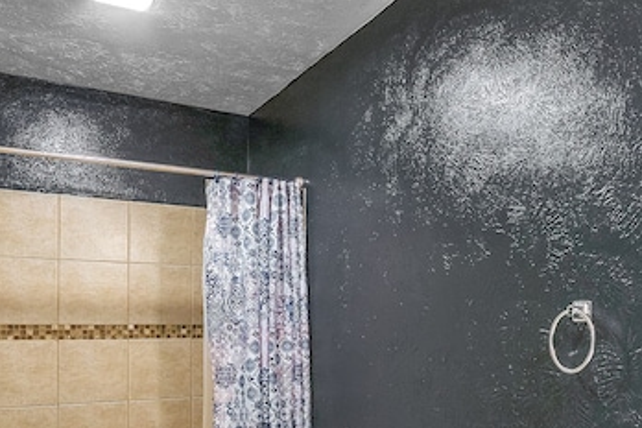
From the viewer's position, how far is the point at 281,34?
2.81 meters

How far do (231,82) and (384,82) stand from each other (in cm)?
110

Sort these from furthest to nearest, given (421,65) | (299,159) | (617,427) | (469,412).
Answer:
(299,159) → (421,65) → (469,412) → (617,427)

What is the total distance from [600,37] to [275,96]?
2.16 m

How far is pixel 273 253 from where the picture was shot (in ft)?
9.67

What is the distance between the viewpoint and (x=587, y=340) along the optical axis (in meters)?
1.53

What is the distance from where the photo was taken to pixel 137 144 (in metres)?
3.69

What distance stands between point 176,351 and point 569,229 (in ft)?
8.19

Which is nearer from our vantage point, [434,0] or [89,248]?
[434,0]

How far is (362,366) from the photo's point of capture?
2.58m

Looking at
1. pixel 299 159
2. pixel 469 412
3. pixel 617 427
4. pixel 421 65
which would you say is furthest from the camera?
pixel 299 159

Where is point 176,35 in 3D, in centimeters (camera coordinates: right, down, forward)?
(-56, -69, 289)

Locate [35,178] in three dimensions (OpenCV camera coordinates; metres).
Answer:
(-1.32, -0.16, 3.47)

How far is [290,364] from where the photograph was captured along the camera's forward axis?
9.45ft

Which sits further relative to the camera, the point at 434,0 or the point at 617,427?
the point at 434,0

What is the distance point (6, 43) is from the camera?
3062 millimetres

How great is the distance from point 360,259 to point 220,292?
23.8 inches

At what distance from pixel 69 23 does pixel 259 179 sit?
0.90 m

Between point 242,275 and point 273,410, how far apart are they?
1.85ft

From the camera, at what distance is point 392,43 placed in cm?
249

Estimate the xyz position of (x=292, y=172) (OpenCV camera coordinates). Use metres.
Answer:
(-0.12, -0.19, 3.32)

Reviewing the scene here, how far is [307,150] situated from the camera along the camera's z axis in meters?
3.16

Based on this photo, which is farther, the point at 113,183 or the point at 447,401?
the point at 113,183
